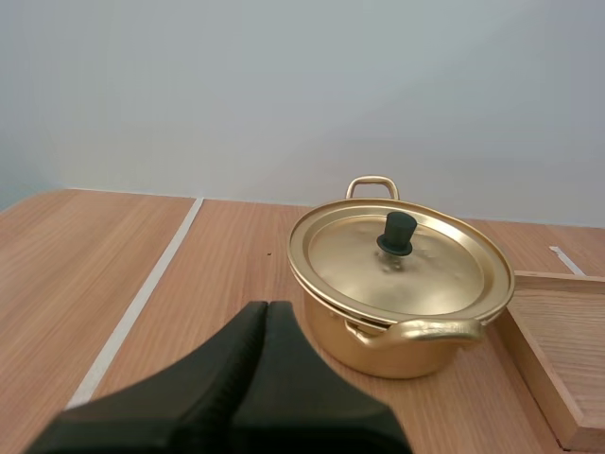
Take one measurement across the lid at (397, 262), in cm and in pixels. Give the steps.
Real size ≈ 16.3 cm
Opposite edges: (310, 212), (491, 317)
Apparent size = √((491 - 310)² + (317 - 212)²) = 209 px
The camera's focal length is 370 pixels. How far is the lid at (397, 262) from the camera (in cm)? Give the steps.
Depth = focal length · real size / apparent size = 370 · 16.3 / 209 = 28.9 cm
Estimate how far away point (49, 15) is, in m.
0.383
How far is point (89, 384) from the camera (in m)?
0.245
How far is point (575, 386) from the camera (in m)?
0.262
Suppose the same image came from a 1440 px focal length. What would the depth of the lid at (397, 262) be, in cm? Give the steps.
Depth = focal length · real size / apparent size = 1440 · 16.3 / 209 = 112.3 cm
